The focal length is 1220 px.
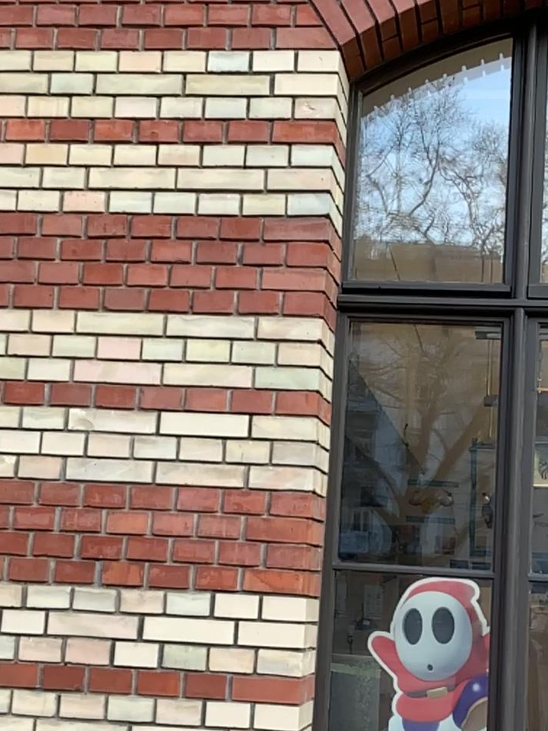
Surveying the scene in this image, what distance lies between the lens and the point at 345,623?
3.57 meters

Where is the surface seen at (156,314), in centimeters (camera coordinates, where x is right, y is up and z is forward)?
(-33, 14, 345)

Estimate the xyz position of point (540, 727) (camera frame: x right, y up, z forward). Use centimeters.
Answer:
(74, -101, 335)

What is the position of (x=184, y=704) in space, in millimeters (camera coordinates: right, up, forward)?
(-236, -901, 3249)

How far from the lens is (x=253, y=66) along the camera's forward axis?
11.6ft

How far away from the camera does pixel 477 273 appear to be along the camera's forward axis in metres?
3.57

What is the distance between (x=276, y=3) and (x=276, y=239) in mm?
712

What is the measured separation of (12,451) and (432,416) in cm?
120

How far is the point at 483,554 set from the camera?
11.3ft

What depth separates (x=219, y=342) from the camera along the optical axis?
3.41 m

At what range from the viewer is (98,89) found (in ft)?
11.9

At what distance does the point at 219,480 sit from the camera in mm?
3339

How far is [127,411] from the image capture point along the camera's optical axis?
11.2 feet

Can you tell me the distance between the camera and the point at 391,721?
3533 mm
